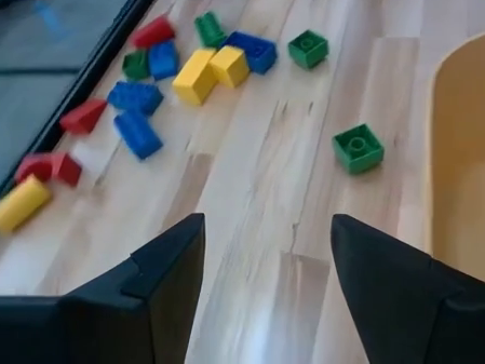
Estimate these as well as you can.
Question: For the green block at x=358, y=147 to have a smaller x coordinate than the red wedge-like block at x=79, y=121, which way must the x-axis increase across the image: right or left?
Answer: left

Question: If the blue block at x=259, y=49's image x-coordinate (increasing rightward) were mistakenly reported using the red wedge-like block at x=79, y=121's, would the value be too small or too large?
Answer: too small

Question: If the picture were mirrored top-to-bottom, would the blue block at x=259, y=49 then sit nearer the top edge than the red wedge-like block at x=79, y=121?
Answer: no

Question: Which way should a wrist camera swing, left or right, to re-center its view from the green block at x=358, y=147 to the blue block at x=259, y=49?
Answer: left

